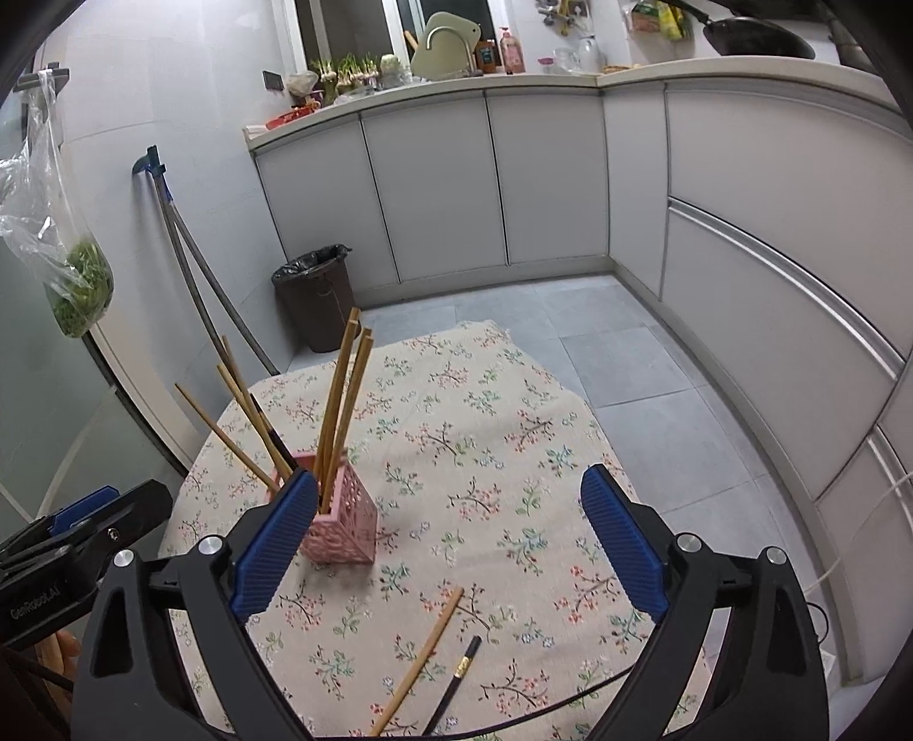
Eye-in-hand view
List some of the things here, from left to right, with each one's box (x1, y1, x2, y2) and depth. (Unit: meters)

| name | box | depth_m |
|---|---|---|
| wooden chopstick | [222, 335, 292, 481] | 0.294 |
| black trash can | [272, 245, 354, 353] | 0.995 |
| pink plastic basket | [294, 451, 378, 564] | 0.272 |
| wooden chopstick | [313, 307, 360, 484] | 0.290 |
| wooden chopstick | [321, 329, 374, 514] | 0.262 |

